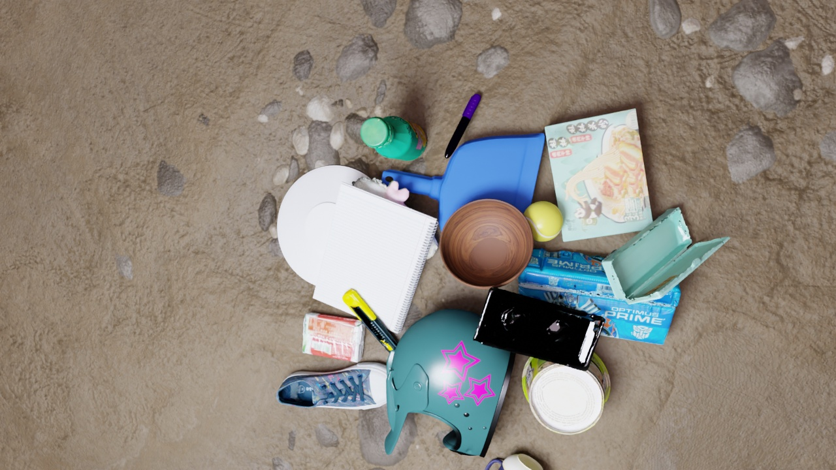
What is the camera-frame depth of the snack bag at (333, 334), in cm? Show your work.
Opposite edges: (302, 332), (364, 342)
Physical size parallel to the image plane ~ 11.6 cm
Apparent size = sqrt((364 - 302)**2 + (342 - 332)**2) = 63 px
Focal length ~ 600 px
Depth = focal length * physical size / apparent size = 600 * 11.6 / 63 = 110.5 cm
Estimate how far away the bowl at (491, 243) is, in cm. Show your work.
Opposite edges: (438, 243), (533, 243)
Physical size parallel to the image plane ~ 15.2 cm
Apparent size = 533 - 438 = 95 px
Depth = focal length * physical size / apparent size = 600 * 15.2 / 95 = 96.0 cm
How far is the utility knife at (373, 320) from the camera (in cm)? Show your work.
Opposite edges: (345, 291), (395, 347)
Physical size parallel to the image plane ~ 13.7 cm
Apparent size = sqrt((395 - 345)**2 + (347 - 291)**2) = 75 px
Depth = focal length * physical size / apparent size = 600 * 13.7 / 75 = 109.6 cm
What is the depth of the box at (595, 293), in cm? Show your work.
Opposite edges: (526, 265), (671, 323)
Physical size parallel to the image plane ~ 25.5 cm
Apparent size = sqrt((671 - 526)**2 + (323 - 265)**2) = 156 px
Depth = focal length * physical size / apparent size = 600 * 25.5 / 156 = 98.1 cm
